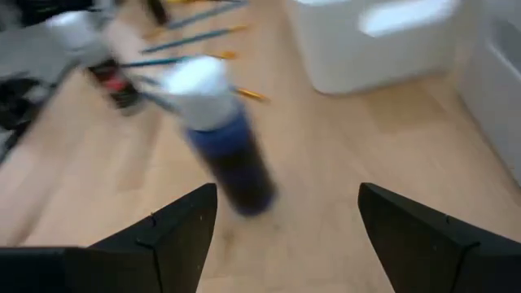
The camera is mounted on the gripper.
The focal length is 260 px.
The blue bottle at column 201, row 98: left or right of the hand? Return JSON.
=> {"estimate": "left"}
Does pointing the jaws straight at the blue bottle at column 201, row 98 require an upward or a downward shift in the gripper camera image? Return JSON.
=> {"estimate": "up"}
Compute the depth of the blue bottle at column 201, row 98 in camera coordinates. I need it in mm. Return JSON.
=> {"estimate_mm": 118}
